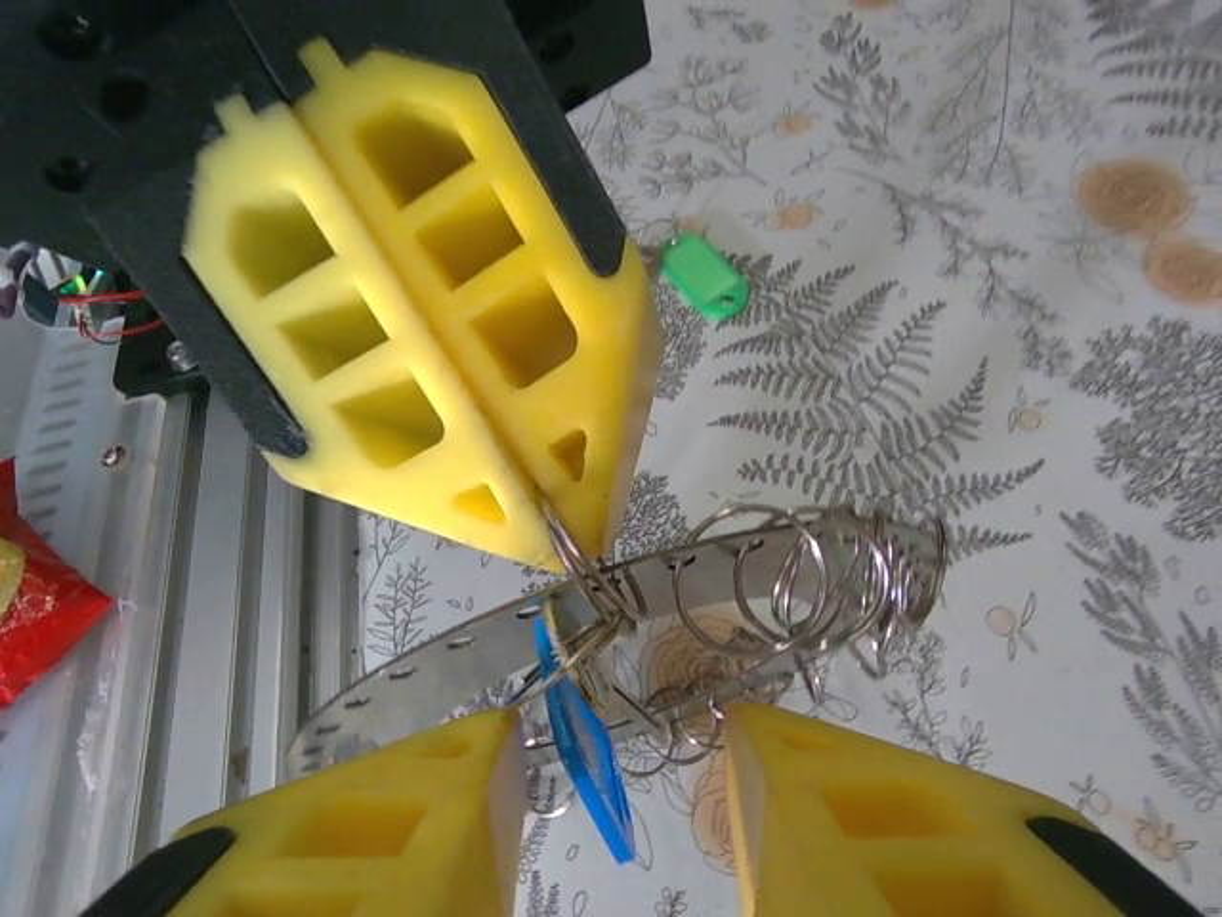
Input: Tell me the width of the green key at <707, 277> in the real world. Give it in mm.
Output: Best guess: 23 mm.
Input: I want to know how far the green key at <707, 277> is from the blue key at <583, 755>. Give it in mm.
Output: Straight line: 233 mm.
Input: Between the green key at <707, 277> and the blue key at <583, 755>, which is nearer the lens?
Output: Looks like the blue key.
